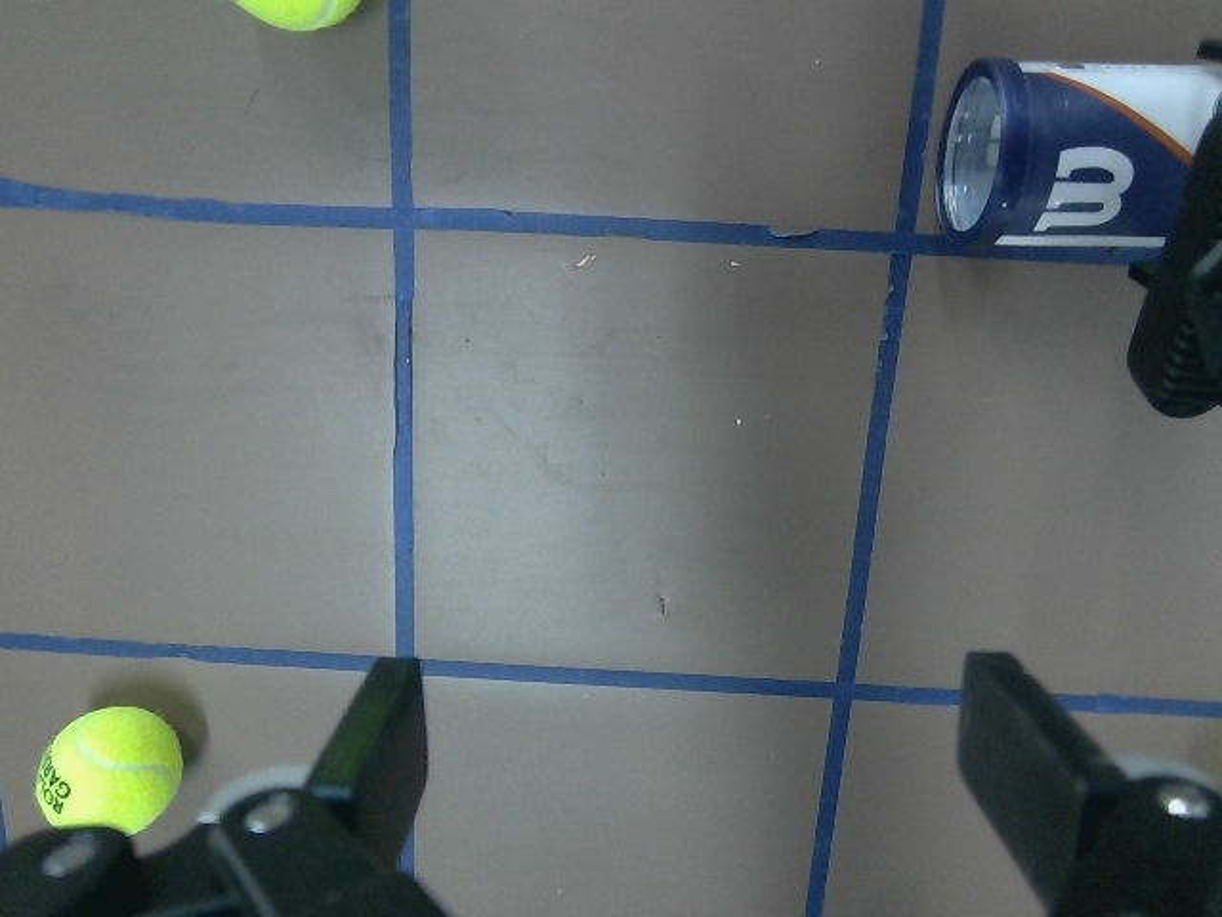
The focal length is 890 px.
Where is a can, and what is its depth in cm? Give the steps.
Location: (1062, 153)
Edge pixels: (1077, 244), (1079, 63)
Size in the image = √((1079 - 1077)² + (244 - 63)²) = 181 px
Actual size ≈ 6.9 cm
Distance from the camera = focal length · actual size / size in the image = 890 · 6.9 / 181 = 33.9 cm
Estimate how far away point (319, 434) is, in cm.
46.2
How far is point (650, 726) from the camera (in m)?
0.497
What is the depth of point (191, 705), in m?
0.500
